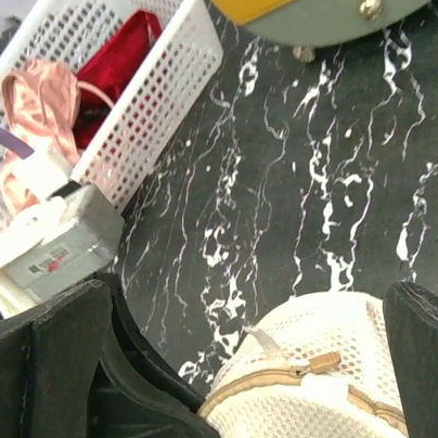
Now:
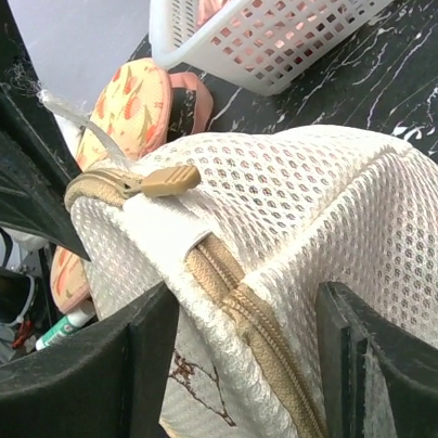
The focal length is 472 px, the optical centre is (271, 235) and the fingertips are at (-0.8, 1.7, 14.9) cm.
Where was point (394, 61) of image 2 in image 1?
[180, 192]
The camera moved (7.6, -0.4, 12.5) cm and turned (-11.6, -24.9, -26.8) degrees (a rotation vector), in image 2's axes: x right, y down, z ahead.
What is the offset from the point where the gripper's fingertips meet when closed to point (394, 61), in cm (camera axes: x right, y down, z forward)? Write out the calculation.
Same point in image 1: (180, 192)
Lens distortion: small
Without the rotation = (180, 192) rotated by (11.6, 24.9, 26.8) degrees = (438, 103)
Parallax in x = 438 − 394 = 44 px
Pixels from centre = 438 − 271 = 167 px
Depth = (focal length × move right − pixels from centre × move ahead) ÷ parallax = (472 × 7.6 − 167 × 12.5) ÷ 44 = (3587.2 − 2087.5) ÷ 44 = 1499.7 ÷ 44 = 34.1 cm
Right of the camera = (x − centre x) × depth ÷ focal length = (394 − 271) × 34.1 ÷ 472 = 8.9 cm
Down from the camera = (y − centre y) × depth ÷ focal length = (61 − 235) × 34.1 ÷ 472 = -12.6 cm
From the fingertips = (right, down, depth) − fingertips = (8.9, -12.6, 34.1) − (-0.8, 1.7, 14.9) = (9.7, -14.3, 19.2) cm
Would the fingertips close on that exact spot? no
